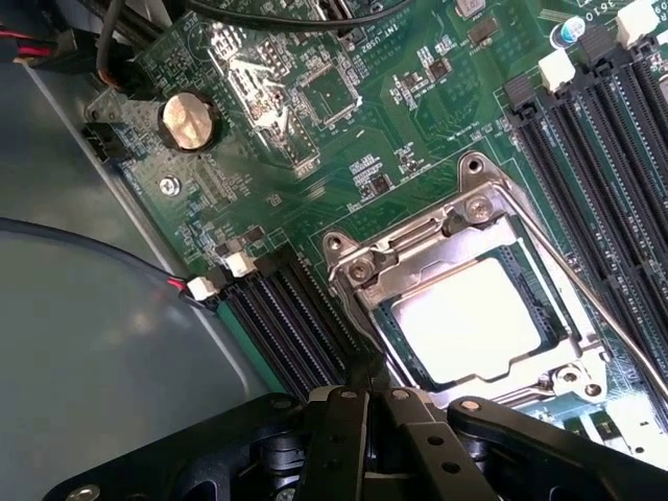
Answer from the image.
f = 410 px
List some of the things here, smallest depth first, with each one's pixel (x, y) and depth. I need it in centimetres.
black cable: [264, 23]; 11.3 cm
black cable: [104, 41]; 12.3 cm
black memory slot: [616, 225]; 13.1 cm
black cable: [61, 236]; 13.3 cm
silver screw: [478, 209]; 13.6 cm
green motherboard: [319, 134]; 14.6 cm
silver screw: [361, 269]; 15.3 cm
silver screw: [169, 186]; 16.5 cm

